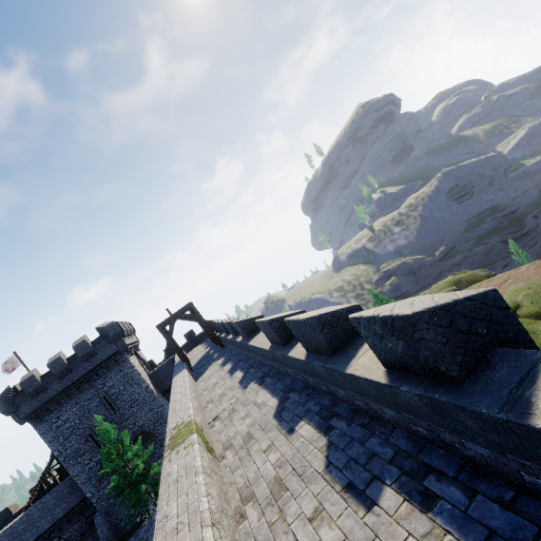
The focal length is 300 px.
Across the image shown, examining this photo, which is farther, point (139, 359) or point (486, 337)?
point (139, 359)

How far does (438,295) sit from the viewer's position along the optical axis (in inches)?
173

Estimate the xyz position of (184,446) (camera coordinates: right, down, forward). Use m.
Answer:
(-2.06, 4.24, 7.07)

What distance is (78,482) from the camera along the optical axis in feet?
88.8

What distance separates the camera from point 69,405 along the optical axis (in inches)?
1099

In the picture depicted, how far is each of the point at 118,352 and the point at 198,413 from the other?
23.4 m

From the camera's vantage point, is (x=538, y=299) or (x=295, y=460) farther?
(x=538, y=299)

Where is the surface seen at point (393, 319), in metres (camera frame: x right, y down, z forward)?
(1.49, 0.62, 3.73)

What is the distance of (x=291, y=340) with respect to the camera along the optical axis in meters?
9.16

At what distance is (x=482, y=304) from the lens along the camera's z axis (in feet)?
12.2

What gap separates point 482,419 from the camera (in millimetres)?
3011

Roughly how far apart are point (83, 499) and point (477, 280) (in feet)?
205

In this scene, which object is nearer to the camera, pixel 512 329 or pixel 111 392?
pixel 512 329

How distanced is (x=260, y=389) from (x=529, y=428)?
8735 mm

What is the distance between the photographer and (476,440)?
3308mm

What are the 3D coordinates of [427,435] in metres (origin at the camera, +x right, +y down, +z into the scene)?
(2.18, 2.33, 4.23)

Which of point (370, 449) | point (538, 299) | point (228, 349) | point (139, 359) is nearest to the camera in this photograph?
point (370, 449)

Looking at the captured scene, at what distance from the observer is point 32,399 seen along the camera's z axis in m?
26.8

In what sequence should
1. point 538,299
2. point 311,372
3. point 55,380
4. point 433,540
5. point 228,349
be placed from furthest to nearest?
1. point 55,380
2. point 538,299
3. point 228,349
4. point 311,372
5. point 433,540

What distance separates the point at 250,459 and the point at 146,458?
66.0ft

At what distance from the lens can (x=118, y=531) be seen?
88.3ft

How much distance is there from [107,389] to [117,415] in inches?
108

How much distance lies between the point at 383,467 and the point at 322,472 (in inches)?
45.9
